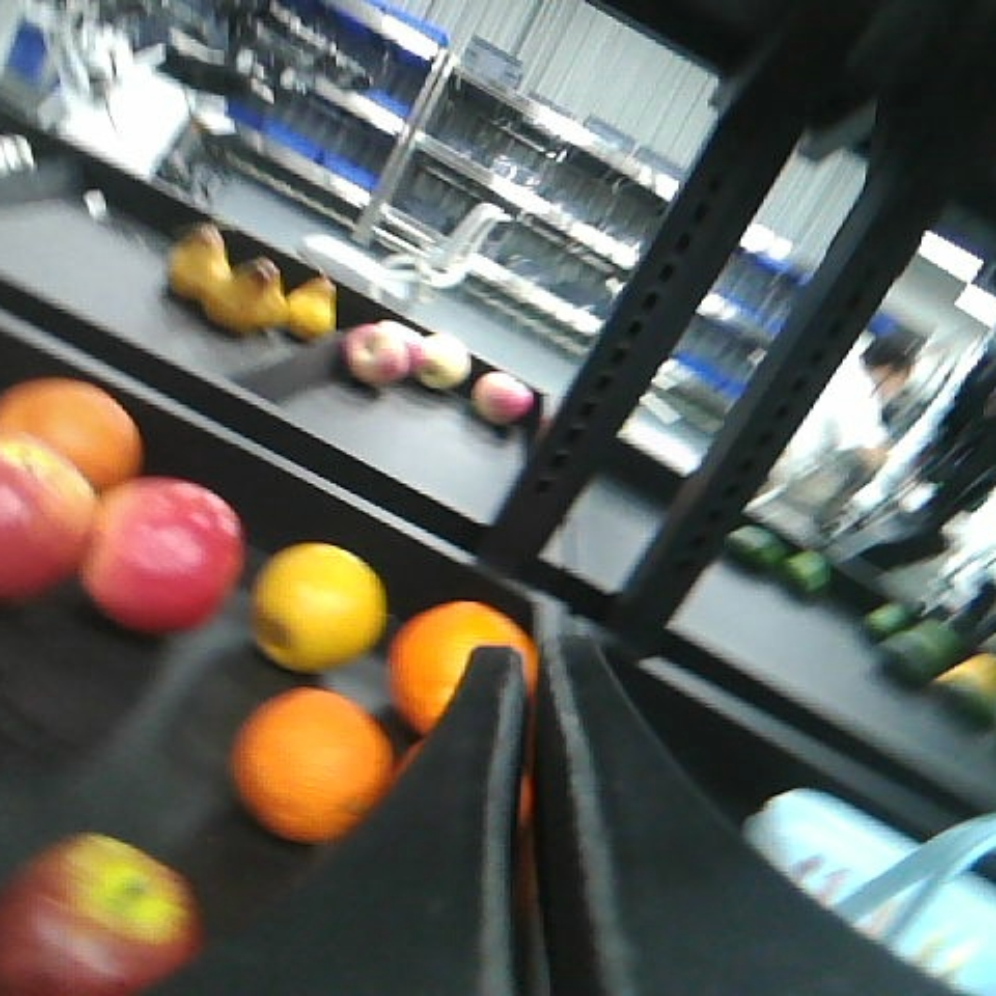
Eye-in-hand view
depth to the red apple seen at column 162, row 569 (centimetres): 58.4
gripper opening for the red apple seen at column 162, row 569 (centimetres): 8.5
